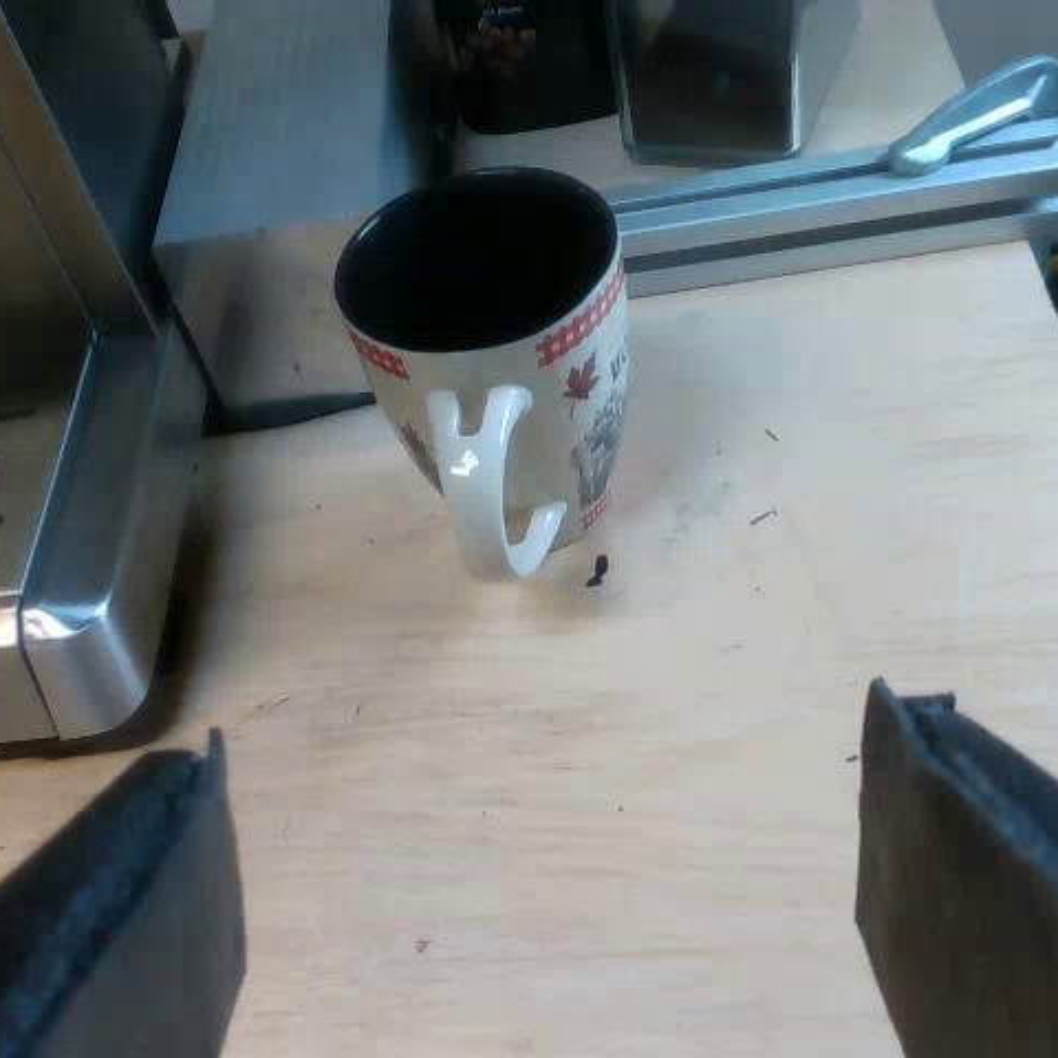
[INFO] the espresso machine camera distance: 17.6 in.
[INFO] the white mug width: 2.9 in.
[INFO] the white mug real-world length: 4.4 in.
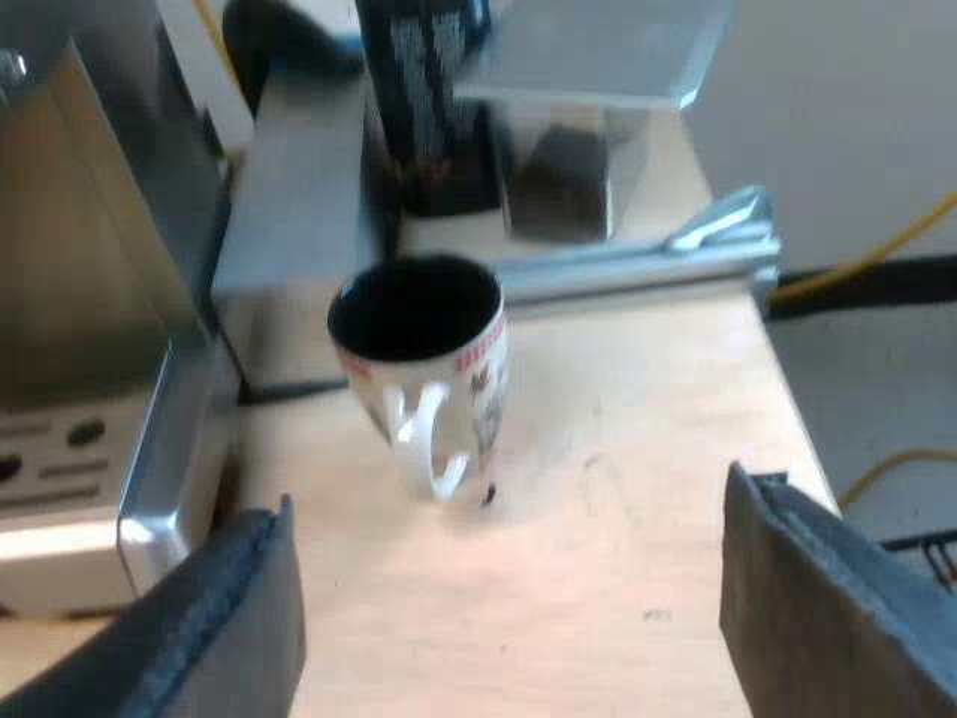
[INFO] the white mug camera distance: 18.2 in.
